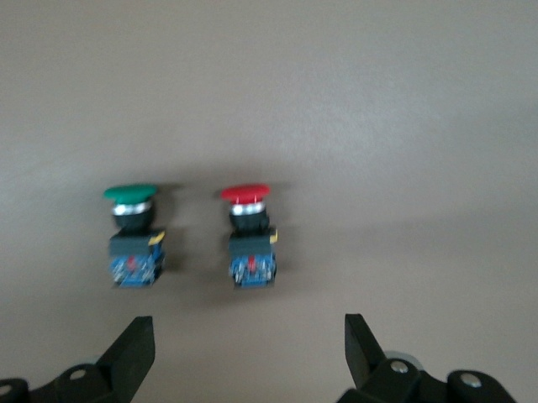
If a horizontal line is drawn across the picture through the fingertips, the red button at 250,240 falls above it.
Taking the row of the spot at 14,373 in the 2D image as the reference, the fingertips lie above it.
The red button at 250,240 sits 9.5 centimeters from the gripper's fingertips.
